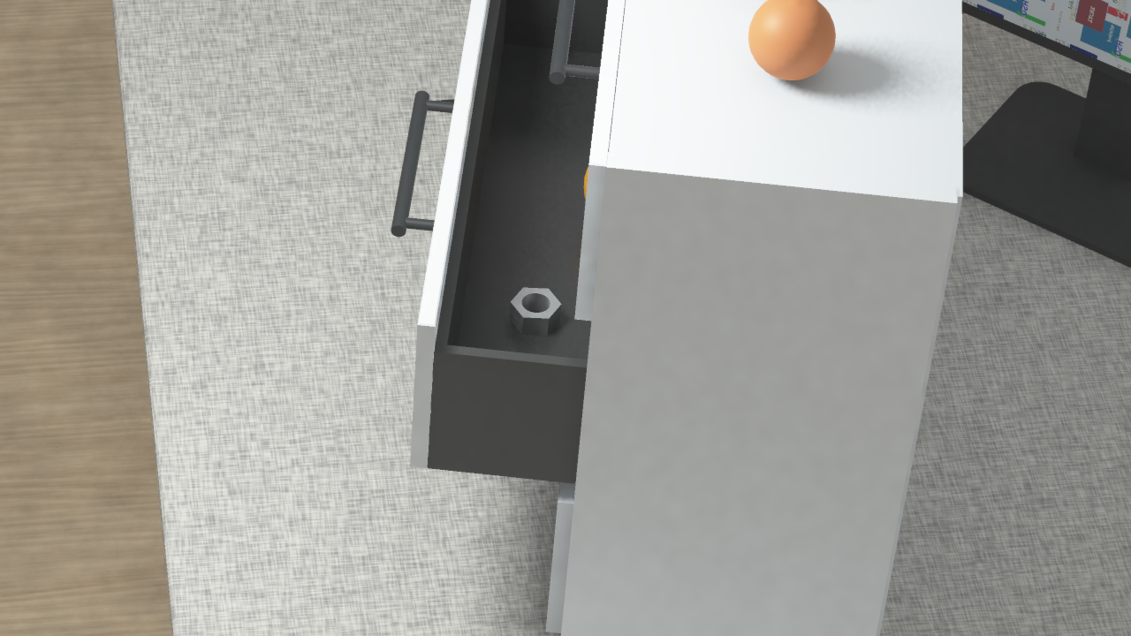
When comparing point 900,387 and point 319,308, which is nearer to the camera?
point 900,387

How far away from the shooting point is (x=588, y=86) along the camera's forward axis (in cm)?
275.2

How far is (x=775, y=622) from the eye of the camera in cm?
247.6

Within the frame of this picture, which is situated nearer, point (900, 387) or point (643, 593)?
point (900, 387)

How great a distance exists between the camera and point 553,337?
2.536 m

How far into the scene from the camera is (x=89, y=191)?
4.144m

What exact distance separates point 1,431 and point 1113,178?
4.640 feet

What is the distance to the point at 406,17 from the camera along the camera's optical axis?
121.27 inches

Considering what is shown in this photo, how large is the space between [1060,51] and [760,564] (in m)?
0.679

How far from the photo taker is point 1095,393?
278.4 centimetres

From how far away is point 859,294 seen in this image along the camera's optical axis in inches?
89.00

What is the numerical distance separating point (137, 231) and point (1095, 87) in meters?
0.805

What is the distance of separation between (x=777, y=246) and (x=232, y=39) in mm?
929

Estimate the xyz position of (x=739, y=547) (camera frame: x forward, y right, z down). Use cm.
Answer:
(242.7, 12.0, 15.9)

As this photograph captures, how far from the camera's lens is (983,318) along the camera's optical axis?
2.840 metres

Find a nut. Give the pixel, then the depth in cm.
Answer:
[535, 303], 255.2 cm

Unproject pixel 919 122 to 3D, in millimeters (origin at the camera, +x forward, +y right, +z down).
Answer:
(2260, 228, -126)

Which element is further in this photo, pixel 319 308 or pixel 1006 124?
pixel 1006 124
